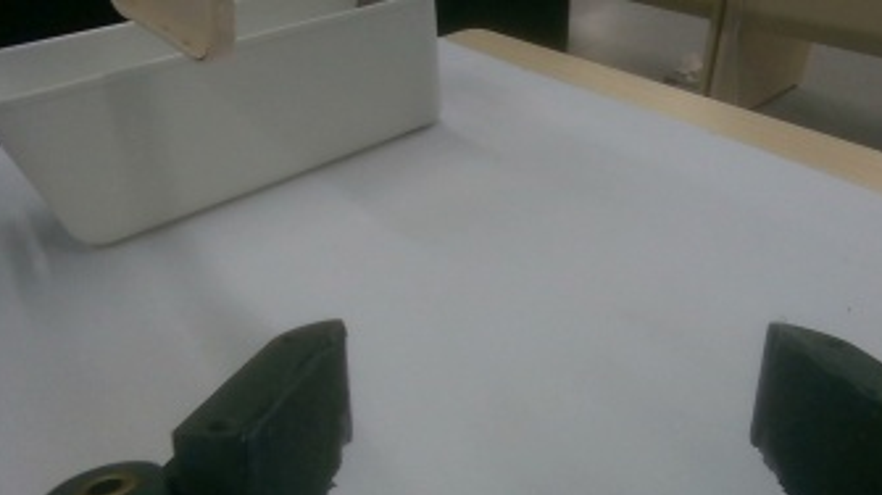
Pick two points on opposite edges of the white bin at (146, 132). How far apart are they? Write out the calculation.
Real span ≈ 25.8 cm
Edge pixels: (10, 155), (435, 63)
Span in the image = √((435 − 10)² + (155 − 63)²) = 435 px
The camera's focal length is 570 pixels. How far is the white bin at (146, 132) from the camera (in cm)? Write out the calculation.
Distance = focal length × real span ÷ span in the image = 570 × 25.8 ÷ 435 = 33.8 cm
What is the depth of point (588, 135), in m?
0.421
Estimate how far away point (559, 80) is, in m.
0.499
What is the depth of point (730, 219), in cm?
33.4
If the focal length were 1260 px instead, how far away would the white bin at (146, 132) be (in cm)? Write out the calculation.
Distance = focal length × real span ÷ span in the image = 1260 × 25.8 ÷ 435 = 74.7 cm
